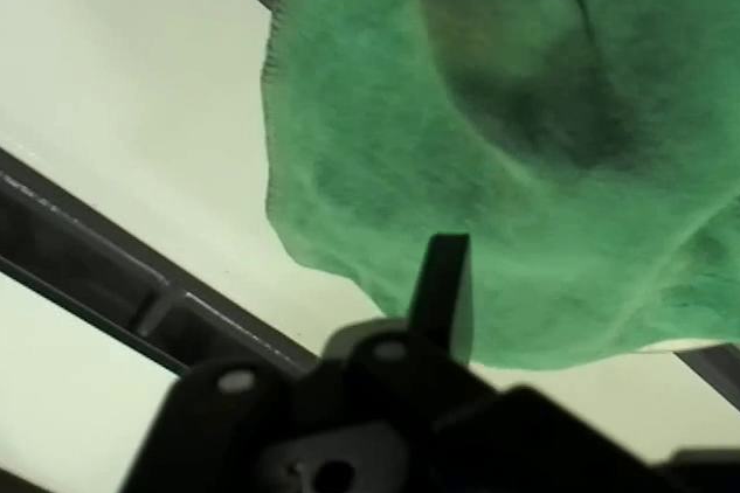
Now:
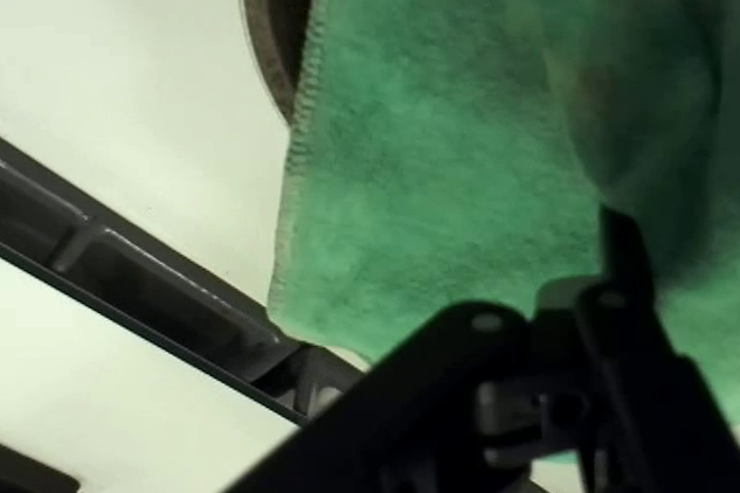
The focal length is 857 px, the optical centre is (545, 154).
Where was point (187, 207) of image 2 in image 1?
[263, 271]
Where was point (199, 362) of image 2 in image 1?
hidden
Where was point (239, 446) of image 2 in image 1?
out of view
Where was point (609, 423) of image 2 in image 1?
on the gripper
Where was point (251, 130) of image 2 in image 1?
hidden
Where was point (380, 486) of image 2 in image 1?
on the gripper
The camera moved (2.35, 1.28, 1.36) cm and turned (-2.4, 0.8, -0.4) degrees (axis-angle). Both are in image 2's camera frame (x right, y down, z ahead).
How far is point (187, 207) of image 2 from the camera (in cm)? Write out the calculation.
Same point in image 1: (263, 271)
Lens distortion: small
With the camera's turn undone = (263, 271) rotated by (2.4, -0.8, 0.4) degrees = (250, 233)
Parallax in x = 250 - 187 = 63 px
Pixels from centre = 250 - 545 = -295 px
Depth = (focal length × move right - pixels from centre × move ahead) / parallax = (857 × 2.35 - (-295) × 1.36) / 63 = (2013.95 - (-401.2)) / 63 = 2415.15 / 63 = 38.3 cm
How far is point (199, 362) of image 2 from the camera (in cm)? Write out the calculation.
Same point in image 1: hidden, so can't triangulate
Estimated depth ≈ 40.7 cm
